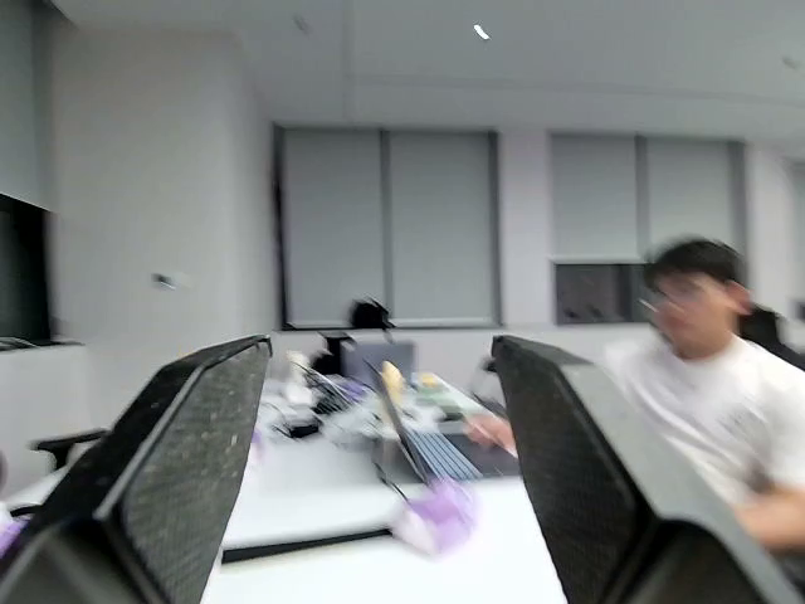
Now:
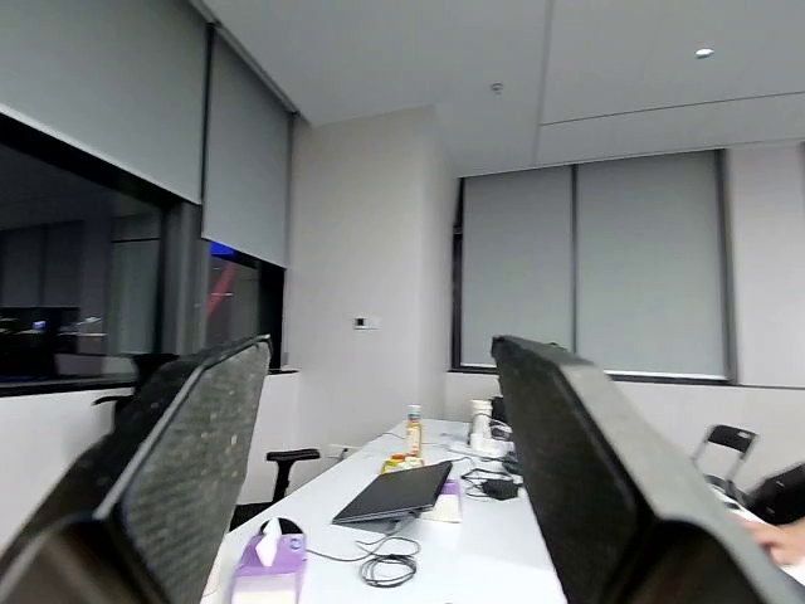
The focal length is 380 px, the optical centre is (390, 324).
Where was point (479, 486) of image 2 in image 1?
[280, 428]
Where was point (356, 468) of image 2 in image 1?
hidden
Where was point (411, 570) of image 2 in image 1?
hidden
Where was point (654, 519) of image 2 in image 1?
on the gripper
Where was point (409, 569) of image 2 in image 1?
hidden
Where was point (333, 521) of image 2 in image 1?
hidden
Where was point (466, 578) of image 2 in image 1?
[250, 511]
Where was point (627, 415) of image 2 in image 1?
on the gripper
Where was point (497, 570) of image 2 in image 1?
[285, 497]
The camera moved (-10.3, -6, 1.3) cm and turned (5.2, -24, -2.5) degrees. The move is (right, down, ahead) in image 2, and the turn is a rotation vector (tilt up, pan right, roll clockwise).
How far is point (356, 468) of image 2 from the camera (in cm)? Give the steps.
Match in image 1: hidden, so can't triangulate
Estimated depth: about 121.3 cm
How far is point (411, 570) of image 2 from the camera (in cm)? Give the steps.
Match in image 1: hidden, so can't triangulate
Estimated depth: about 67.8 cm
